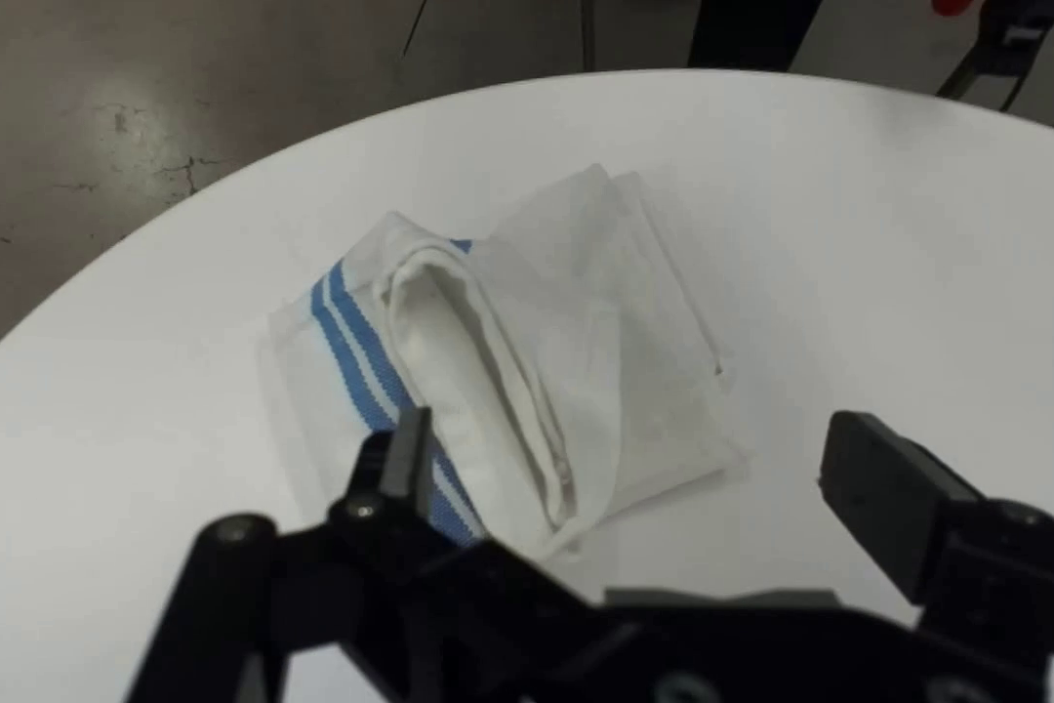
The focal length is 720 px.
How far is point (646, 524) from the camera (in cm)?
31.3
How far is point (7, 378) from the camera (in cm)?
37.5
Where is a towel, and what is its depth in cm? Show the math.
Location: (570, 279)
Edge pixels: (300, 428), (703, 326)
Size in the image = sqrt((703 - 300)^2 + (428 - 326)^2) = 416 px
Real size: about 19.3 cm
Distance = focal length * real size / size in the image = 720 * 19.3 / 416 = 33.4 cm
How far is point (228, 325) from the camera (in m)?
0.359
